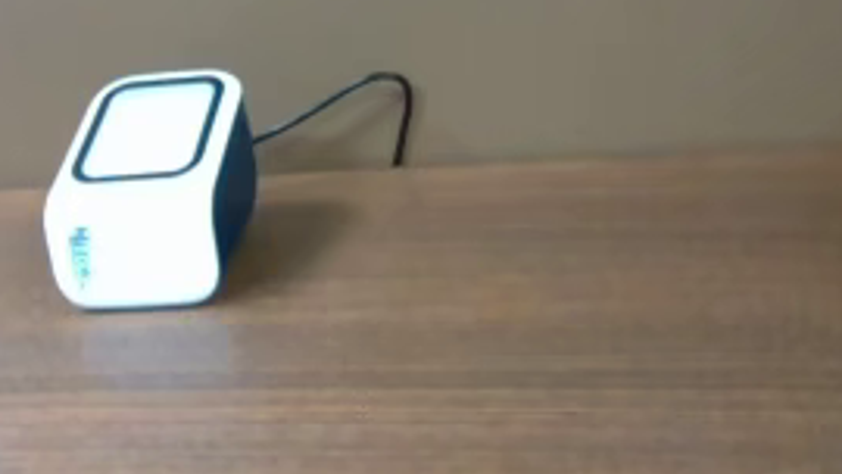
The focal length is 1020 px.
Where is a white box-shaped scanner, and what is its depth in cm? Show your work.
Position in the image: (154, 182)
Opposite edges: (51, 190), (254, 190)
Apparent span = 254 - 51 = 203 px
Actual span ≈ 10.4 cm
Depth = focal length * actual span / apparent span = 1020 * 10.4 / 203 = 52.3 cm
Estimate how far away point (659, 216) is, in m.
0.540
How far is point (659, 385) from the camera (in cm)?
41.3
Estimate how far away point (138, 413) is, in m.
0.436
